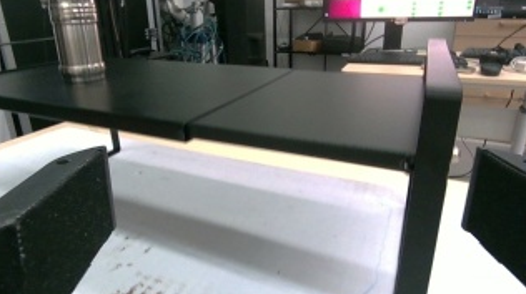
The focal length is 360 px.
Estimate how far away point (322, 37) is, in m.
3.098
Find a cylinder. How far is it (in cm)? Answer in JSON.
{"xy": [72, 9], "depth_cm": 32.6}
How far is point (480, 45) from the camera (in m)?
2.123
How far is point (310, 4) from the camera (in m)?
2.935
